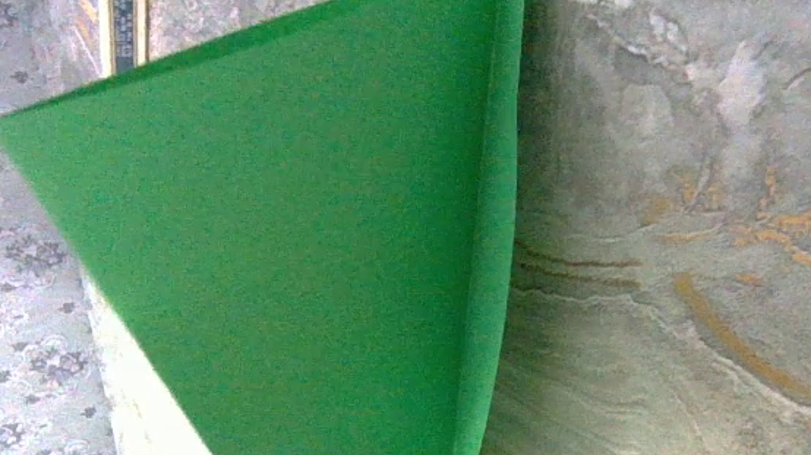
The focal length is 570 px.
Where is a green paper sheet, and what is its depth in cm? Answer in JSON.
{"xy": [283, 196], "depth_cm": 7.4}
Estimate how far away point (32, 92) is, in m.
0.557
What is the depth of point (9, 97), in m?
0.546
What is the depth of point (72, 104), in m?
0.062
